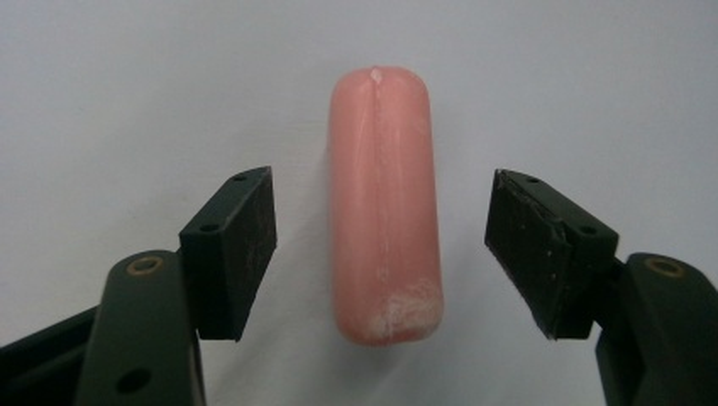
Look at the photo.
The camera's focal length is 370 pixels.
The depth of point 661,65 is 17.9 cm.
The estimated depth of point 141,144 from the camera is 14.6 cm.
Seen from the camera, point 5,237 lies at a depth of 13.5 cm.
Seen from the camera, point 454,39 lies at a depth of 16.8 cm.
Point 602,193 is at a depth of 16.3 cm.
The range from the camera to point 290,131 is 15.3 cm.
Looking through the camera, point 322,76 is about 15.9 cm away.
